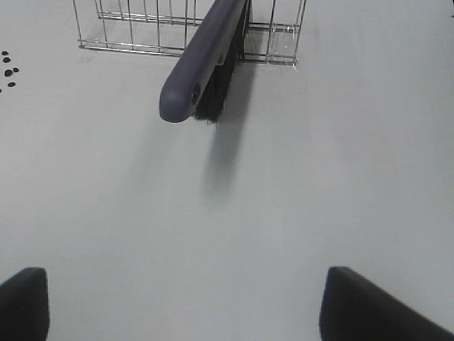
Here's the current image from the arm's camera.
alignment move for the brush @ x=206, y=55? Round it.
In the wrist camera view, aligning the jaws with the brush @ x=206, y=55 takes a move of 0.02 meters right and 0.05 meters up.

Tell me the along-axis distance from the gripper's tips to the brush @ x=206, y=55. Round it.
The approach depth from the fingertips to the brush @ x=206, y=55 is about 0.28 meters.

